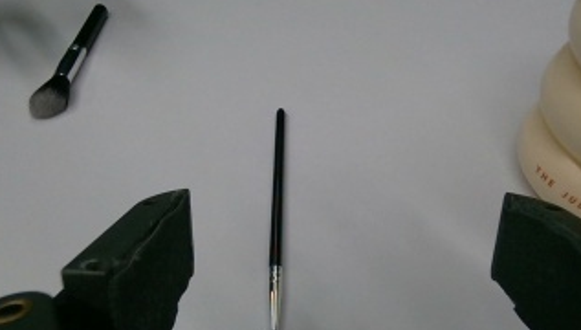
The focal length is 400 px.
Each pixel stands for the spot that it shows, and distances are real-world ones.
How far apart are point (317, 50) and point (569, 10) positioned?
206 mm

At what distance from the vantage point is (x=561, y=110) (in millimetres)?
164

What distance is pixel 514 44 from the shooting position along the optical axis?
0.288 metres

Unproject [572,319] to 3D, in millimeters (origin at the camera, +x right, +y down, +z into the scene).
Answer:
(52, 29, 71)

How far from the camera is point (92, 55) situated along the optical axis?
341mm

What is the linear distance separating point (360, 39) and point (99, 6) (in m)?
0.248

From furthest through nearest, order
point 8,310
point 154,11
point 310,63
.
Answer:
1. point 154,11
2. point 310,63
3. point 8,310

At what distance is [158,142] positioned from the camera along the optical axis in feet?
0.837

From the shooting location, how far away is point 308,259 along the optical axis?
7.25 inches

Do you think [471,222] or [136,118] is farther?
[136,118]

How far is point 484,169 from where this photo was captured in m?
0.209

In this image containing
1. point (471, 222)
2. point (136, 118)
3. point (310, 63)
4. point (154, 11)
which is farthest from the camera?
point (154, 11)

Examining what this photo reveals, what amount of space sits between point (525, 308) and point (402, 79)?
0.209 m

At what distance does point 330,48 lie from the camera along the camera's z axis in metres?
0.309

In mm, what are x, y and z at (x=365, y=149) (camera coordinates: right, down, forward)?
(43, -9, 229)

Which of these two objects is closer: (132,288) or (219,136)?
(132,288)

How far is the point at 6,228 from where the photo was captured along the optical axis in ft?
0.722

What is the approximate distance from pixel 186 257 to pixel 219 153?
15.2 centimetres

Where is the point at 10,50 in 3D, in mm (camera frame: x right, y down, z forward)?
(-247, -101, 361)

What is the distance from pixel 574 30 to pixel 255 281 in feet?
0.549

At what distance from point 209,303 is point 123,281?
11.7cm

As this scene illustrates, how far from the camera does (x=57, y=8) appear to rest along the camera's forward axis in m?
0.413

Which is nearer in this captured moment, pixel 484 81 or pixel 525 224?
pixel 525 224
